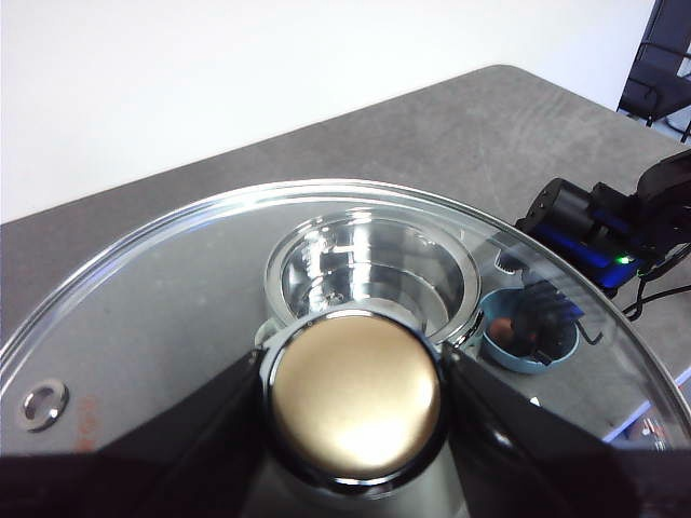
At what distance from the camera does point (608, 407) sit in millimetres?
162

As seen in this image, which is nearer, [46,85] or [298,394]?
[298,394]

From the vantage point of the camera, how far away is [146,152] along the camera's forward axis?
879mm

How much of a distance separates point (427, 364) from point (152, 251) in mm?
130

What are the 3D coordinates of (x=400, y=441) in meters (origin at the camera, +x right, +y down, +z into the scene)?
(0.009, 0.037, 0.100)

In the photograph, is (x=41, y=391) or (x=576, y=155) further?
(x=576, y=155)

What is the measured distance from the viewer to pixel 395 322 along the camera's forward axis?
4.49 inches

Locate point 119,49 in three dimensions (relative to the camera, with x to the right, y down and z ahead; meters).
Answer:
(-0.359, -0.324, 0.756)

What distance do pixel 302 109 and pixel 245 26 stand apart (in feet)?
0.674

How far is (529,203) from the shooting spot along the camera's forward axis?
2.702 feet

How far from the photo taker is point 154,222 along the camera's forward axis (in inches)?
7.78

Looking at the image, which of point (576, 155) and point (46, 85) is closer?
point (46, 85)

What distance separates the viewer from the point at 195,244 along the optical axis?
0.199m

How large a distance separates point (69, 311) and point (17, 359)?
22 mm

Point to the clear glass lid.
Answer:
(162, 291)

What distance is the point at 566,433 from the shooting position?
8.4 cm

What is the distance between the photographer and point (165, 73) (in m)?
0.817

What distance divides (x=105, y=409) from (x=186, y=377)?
1.05 inches
